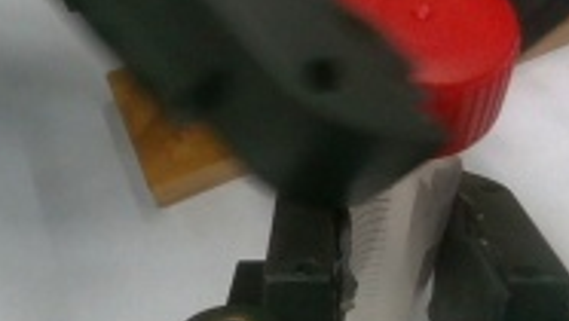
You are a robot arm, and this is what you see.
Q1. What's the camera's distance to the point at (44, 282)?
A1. Roughly 24.6 centimetres.

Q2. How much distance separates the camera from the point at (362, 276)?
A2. Roughly 9.1 centimetres.

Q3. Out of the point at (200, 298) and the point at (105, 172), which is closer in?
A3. The point at (200, 298).

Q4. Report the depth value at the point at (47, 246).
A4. Roughly 25.6 centimetres.

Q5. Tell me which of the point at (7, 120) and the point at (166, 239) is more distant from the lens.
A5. The point at (7, 120).

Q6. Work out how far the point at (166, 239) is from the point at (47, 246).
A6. Roughly 4.6 centimetres.

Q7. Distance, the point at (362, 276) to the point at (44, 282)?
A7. Roughly 18.6 centimetres.

